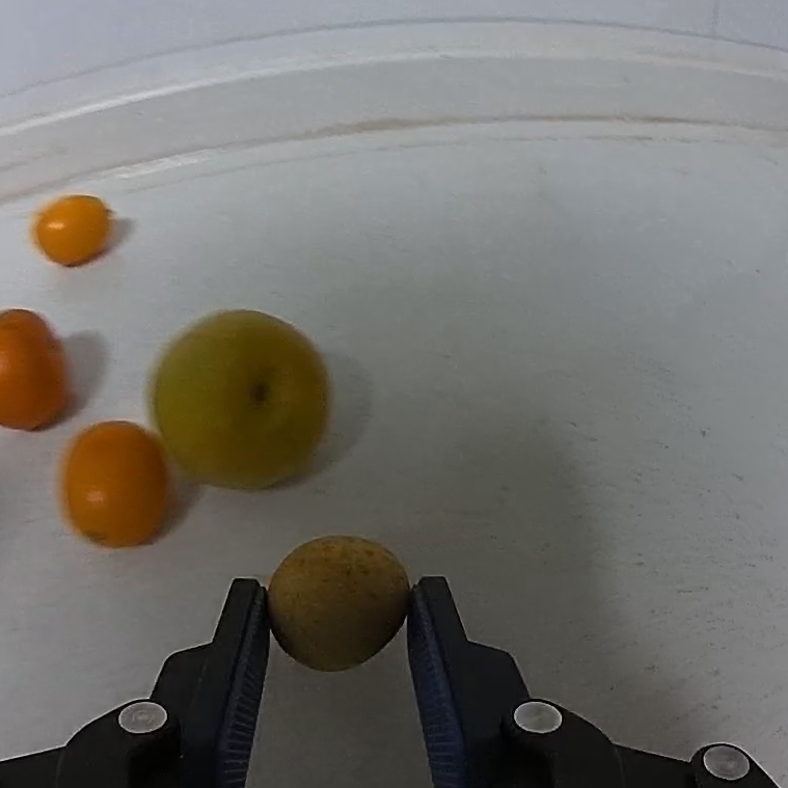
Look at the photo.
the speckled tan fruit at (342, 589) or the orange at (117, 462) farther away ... The orange
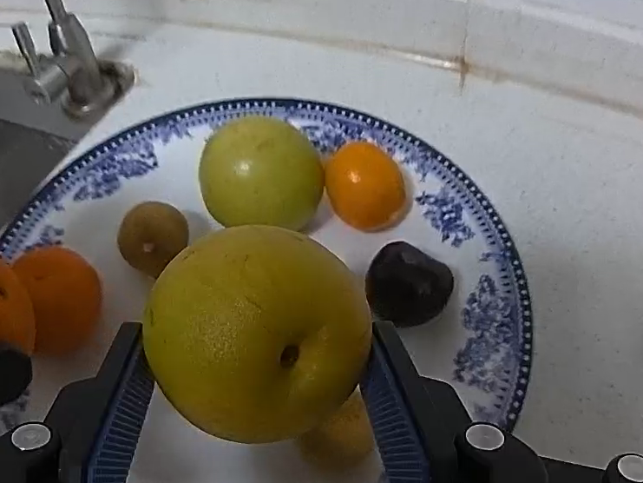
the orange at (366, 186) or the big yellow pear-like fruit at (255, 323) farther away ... The orange
